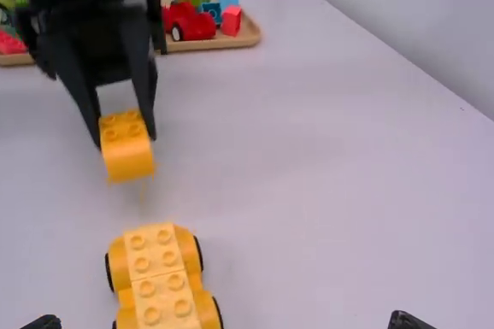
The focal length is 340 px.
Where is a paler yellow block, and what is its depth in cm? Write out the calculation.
Pixel: (126, 147)
Edge pixels: (101, 151), (150, 140)
Span in the image = sqrt((150 - 101)**2 + (151 - 140)**2) = 50 px
Real span ~ 3.2 cm
Distance = focal length * real span / span in the image = 340 * 3.2 / 50 = 21.8 cm
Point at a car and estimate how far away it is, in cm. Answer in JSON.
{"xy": [187, 25], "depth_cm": 45.5}
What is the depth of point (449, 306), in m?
0.24
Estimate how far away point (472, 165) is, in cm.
34.2
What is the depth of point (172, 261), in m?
0.20
